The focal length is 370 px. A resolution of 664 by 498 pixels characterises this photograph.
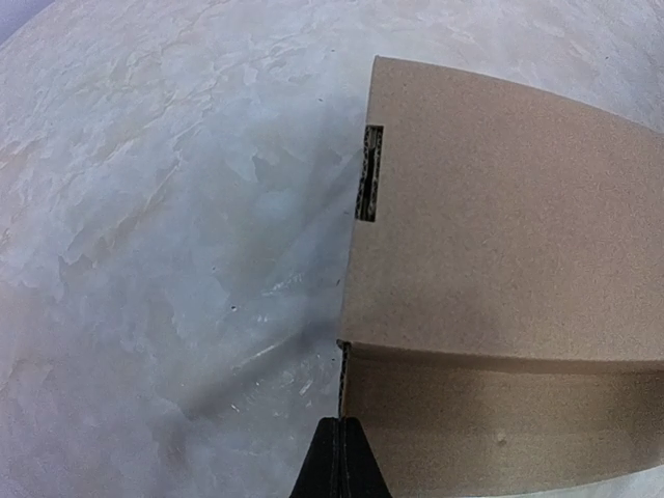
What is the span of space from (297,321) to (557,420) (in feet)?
0.36

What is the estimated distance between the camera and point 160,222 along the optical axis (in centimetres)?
15.1

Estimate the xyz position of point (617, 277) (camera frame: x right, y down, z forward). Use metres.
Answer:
(0.084, 0.008, 0.085)

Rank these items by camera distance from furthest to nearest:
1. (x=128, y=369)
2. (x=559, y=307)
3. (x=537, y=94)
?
1. (x=128, y=369)
2. (x=537, y=94)
3. (x=559, y=307)

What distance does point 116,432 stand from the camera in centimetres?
12.1

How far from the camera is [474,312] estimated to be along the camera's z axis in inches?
3.33

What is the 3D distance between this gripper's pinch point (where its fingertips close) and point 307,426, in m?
0.03

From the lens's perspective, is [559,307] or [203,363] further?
[203,363]

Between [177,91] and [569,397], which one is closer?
[569,397]

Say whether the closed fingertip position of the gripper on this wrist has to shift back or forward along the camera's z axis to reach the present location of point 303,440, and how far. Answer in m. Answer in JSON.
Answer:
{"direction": "forward", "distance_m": 0.028}

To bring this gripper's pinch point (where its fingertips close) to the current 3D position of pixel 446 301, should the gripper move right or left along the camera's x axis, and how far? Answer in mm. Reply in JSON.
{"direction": "right", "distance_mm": 26}

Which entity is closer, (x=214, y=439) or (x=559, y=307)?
(x=559, y=307)

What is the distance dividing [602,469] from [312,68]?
23.8 cm

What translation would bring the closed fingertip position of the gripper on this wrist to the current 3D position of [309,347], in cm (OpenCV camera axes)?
(-1.0, -1.4, 3.9)

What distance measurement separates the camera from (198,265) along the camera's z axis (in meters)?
0.14

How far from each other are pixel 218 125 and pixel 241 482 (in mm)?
159

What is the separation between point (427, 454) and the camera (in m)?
0.11

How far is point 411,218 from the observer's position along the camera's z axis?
0.304ft

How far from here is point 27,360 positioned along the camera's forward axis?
0.426 ft

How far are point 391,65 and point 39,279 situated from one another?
0.613 ft

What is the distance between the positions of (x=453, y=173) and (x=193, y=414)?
0.410 ft

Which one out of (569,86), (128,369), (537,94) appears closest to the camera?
(537,94)

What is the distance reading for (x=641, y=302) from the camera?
83 mm

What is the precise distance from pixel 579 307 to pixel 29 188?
262mm

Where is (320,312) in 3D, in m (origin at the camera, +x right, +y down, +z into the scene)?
(-0.005, 0.024, 0.137)

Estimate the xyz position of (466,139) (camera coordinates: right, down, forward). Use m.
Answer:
(0.040, -0.033, 0.101)

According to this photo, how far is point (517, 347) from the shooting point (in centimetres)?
8.1
